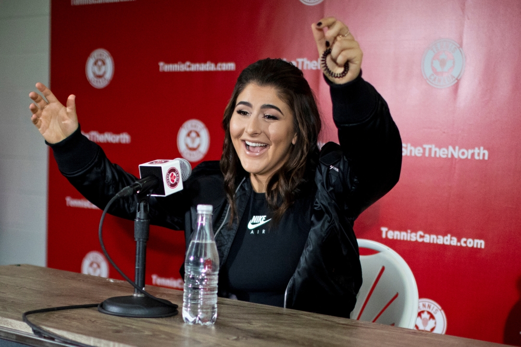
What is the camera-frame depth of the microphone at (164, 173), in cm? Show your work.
Opposite edges: (139, 174), (191, 174)
Physical size across the view ≈ 12.3 cm
Apparent size = 191 − 139 = 52 px
Focal length ≈ 520 px
Distance from the camera = focal length × physical size / apparent size = 520 × 12.3 / 52 = 123.0 cm
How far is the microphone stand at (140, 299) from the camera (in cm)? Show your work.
Opposite edges: (105, 209), (134, 317)
Physical size across the view ≈ 25.5 cm
Apparent size = √((134 − 105)² + (317 − 209)²) = 112 px
Distance from the camera = focal length × physical size / apparent size = 520 × 25.5 / 112 = 118.4 cm
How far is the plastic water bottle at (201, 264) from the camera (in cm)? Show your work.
Opposite edges: (204, 204), (199, 324)
Physical size across the view ≈ 27.8 cm
Apparent size = √((204 − 199)² + (324 − 204)²) = 120 px
Distance from the camera = focal length × physical size / apparent size = 520 × 27.8 / 120 = 120.5 cm
